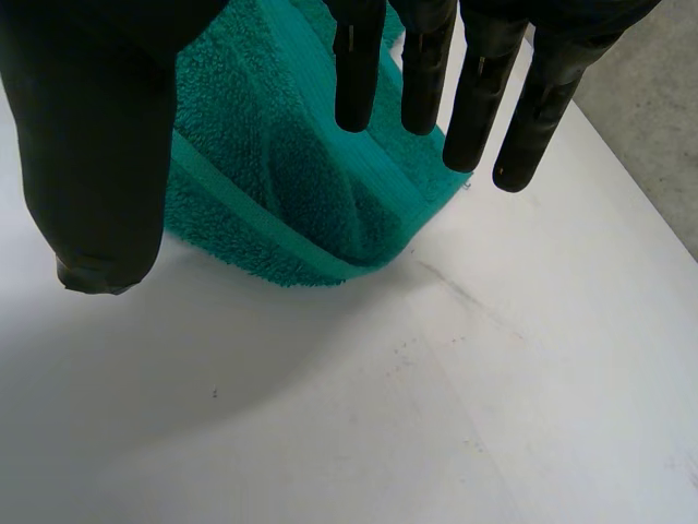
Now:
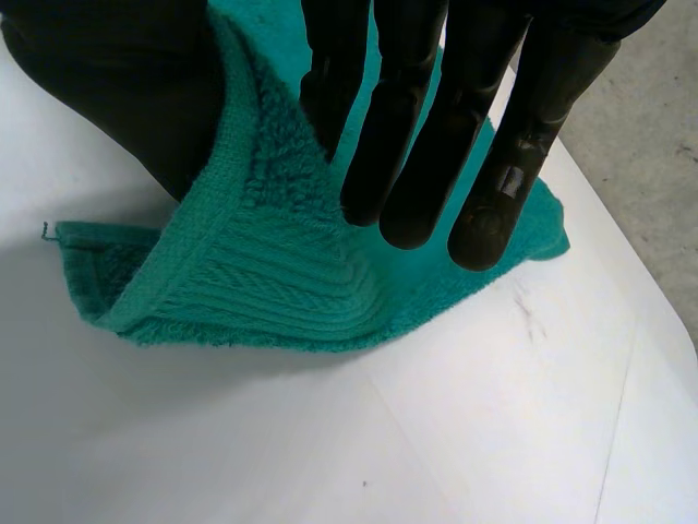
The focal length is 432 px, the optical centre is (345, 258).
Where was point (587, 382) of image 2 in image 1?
out of view
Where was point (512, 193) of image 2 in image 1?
moved
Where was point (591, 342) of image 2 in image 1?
out of view
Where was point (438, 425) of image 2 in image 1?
out of view
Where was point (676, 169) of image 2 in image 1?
out of view
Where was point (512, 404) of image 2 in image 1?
out of view
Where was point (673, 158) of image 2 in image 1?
out of view
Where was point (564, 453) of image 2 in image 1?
out of view
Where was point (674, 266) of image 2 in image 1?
out of view
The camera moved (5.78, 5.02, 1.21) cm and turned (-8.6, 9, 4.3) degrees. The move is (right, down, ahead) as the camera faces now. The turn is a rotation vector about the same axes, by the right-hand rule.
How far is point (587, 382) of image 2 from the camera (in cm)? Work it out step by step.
Match in image 1: out of view, so can't triangulate
Depth ≈ 31.1 cm
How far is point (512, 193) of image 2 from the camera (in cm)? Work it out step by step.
Match in image 1: it moved, so can't triangulate
Depth ≈ 11.1 cm
